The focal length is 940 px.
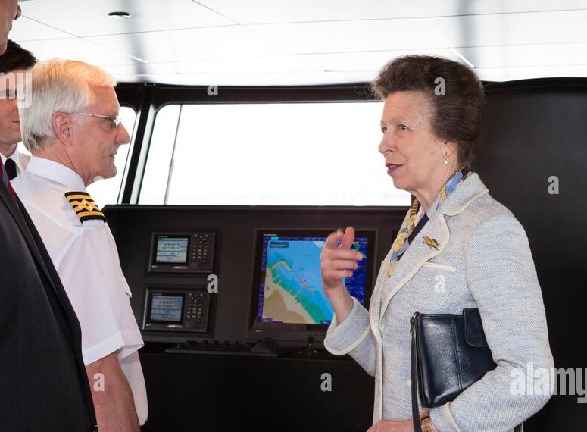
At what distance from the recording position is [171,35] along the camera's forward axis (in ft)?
18.7

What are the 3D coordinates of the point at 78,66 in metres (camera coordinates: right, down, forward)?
(-0.51, -0.36, 2.25)

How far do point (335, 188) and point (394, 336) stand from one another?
5.11m

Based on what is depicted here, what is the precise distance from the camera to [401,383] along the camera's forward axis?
1.83 metres

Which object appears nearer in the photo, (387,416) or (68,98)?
(387,416)

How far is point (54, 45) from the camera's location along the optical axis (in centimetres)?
616

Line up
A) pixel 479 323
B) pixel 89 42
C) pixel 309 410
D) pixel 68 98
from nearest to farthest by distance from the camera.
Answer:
1. pixel 479 323
2. pixel 68 98
3. pixel 309 410
4. pixel 89 42

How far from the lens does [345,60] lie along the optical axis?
6.15 metres

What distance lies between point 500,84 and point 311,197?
190 inches

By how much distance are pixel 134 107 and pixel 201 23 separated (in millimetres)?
1740

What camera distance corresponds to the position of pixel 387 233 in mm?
3974

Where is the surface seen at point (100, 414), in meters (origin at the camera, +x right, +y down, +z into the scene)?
(-0.42, 0.43, 2.03)

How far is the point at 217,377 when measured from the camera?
3.65 meters

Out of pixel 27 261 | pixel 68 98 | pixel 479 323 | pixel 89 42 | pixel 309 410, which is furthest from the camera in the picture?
pixel 89 42

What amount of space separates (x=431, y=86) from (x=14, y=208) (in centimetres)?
98

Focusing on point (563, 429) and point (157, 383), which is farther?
point (157, 383)

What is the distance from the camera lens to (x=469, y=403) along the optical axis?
169 centimetres

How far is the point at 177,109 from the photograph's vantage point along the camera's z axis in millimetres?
7068

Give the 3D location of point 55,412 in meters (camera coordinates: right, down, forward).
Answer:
(-0.32, 0.27, 1.29)

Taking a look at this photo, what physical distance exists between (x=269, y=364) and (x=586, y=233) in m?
1.82

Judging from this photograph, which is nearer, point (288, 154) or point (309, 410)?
point (309, 410)

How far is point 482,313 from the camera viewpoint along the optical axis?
68.2 inches

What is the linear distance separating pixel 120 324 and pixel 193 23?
3636 mm
